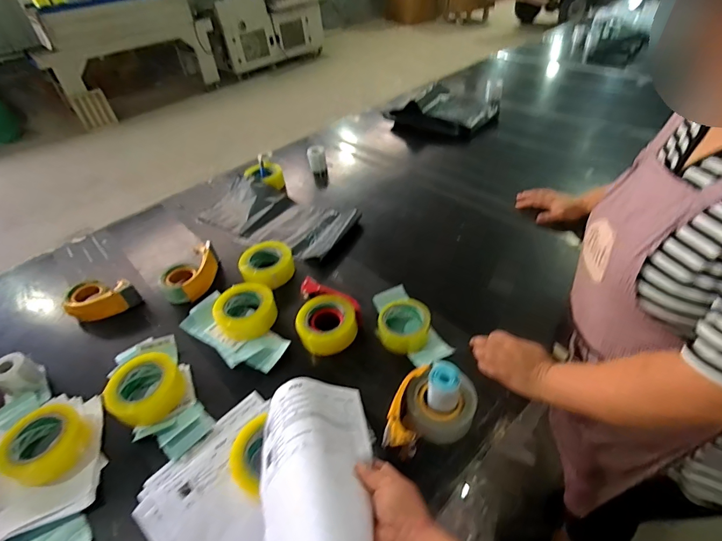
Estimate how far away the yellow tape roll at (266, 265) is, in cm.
99.4
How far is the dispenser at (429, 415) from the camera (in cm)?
65.6
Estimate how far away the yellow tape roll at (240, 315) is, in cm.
87.6
